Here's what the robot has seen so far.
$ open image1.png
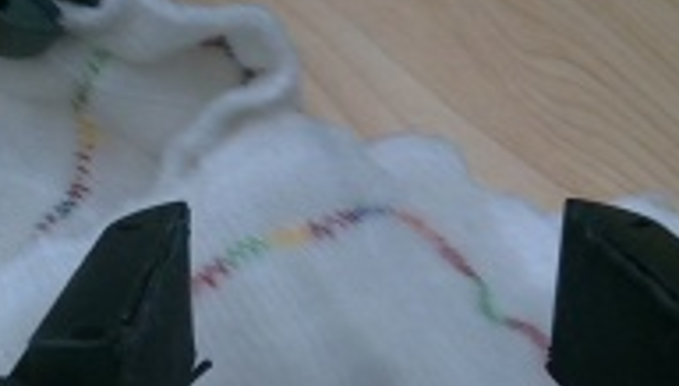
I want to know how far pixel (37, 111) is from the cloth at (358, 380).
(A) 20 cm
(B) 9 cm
(B)
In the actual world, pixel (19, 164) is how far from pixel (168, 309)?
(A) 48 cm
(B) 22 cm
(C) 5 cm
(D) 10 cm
(D)
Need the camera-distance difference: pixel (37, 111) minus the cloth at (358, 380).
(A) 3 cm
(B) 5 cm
(B)
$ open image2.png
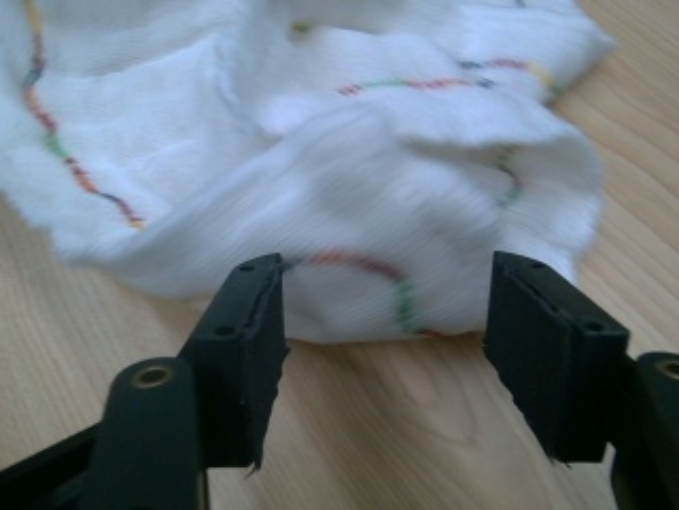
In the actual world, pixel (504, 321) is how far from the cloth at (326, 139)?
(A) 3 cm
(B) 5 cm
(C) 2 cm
(B)
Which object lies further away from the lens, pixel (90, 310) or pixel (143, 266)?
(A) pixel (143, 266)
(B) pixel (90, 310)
(B)
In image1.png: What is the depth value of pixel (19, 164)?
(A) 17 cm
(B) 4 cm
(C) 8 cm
(A)
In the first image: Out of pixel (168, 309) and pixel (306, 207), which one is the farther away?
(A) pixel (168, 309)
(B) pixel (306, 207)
(B)
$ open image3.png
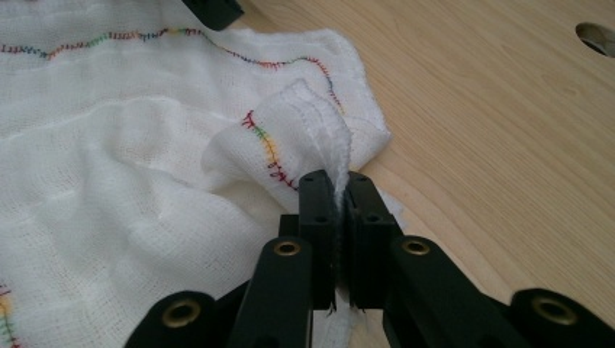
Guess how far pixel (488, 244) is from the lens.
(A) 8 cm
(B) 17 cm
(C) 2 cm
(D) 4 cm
(B)
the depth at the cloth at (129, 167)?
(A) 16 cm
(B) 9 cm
(A)
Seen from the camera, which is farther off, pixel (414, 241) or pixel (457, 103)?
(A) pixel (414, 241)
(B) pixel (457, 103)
(B)
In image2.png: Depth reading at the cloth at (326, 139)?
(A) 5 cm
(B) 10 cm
(B)
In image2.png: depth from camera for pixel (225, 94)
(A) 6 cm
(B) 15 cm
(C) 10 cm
(B)
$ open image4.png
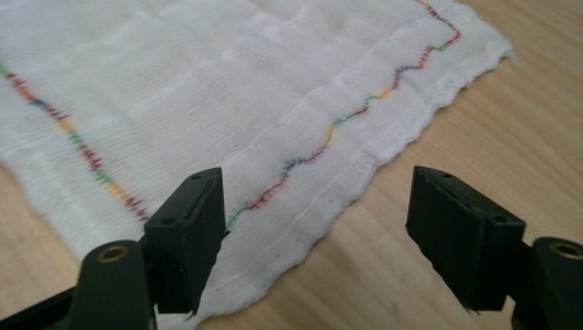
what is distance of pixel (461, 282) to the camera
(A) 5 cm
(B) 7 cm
(B)
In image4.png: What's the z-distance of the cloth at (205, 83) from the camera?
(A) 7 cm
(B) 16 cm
(B)
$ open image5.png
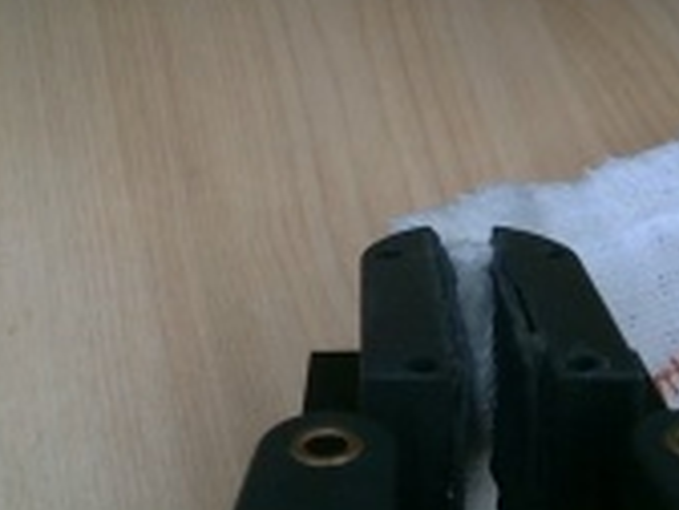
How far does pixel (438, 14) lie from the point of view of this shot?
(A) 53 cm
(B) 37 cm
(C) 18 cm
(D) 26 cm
(C)
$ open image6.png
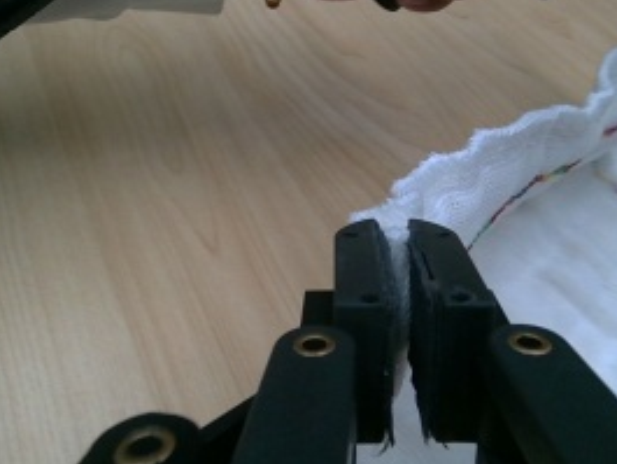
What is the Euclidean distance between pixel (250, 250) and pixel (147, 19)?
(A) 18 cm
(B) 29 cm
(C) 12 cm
(A)
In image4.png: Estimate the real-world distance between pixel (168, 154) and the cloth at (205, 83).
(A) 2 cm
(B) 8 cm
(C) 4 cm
(C)
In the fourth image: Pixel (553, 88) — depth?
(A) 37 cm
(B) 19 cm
(B)
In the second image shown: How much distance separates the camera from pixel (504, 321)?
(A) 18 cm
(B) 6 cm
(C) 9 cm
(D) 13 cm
(C)
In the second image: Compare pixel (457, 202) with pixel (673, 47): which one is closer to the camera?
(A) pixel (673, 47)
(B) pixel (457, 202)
(B)
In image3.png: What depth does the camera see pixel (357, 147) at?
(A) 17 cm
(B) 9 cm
(A)
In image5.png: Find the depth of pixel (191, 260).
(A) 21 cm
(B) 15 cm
(B)
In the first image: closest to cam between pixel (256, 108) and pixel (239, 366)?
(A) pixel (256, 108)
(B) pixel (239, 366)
(B)
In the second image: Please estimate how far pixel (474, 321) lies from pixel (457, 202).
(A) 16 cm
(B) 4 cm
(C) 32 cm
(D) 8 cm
(B)
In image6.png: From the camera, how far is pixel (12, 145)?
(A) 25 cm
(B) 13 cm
(A)
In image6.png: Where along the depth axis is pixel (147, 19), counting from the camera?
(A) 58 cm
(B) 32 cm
(B)
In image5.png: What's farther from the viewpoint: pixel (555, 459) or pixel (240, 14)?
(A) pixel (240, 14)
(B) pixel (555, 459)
(A)
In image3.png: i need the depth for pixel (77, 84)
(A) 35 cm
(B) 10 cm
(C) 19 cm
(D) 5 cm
(C)
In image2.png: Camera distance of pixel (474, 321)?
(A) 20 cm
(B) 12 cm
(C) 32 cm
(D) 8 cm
(B)
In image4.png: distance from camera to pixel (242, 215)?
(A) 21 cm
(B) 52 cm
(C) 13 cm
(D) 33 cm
(C)
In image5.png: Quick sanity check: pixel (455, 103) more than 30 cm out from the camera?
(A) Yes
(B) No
(B)
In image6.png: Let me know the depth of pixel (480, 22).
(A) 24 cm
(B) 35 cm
(B)
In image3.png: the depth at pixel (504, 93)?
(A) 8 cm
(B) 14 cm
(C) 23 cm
(C)
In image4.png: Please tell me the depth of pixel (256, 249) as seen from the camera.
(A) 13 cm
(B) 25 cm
(A)
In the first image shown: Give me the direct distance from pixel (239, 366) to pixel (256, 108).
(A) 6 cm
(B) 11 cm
(A)
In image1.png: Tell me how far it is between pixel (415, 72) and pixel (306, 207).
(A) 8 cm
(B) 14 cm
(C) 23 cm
(A)
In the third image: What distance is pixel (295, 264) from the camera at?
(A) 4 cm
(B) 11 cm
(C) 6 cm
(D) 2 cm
(C)
